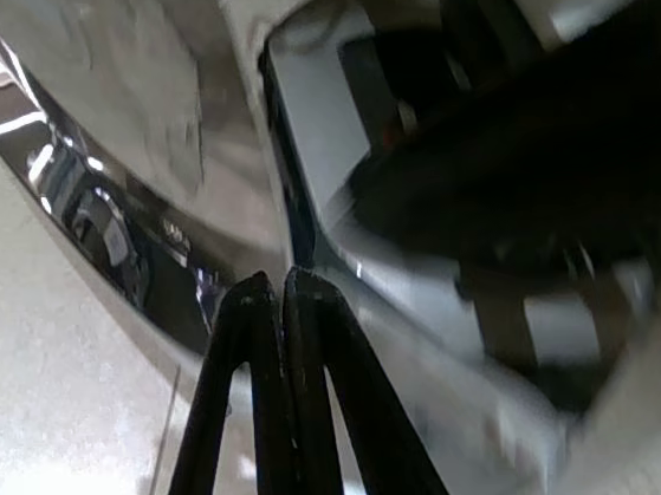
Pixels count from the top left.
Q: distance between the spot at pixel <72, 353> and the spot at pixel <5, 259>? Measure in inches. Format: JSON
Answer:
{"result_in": 5.3}
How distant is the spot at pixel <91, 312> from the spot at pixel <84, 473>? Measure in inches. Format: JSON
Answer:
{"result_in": 6.7}
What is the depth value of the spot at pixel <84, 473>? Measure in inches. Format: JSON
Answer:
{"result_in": 28.9}
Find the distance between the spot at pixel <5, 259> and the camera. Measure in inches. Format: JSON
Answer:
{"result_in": 31.9}
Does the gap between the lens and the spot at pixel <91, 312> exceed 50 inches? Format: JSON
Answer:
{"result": false}
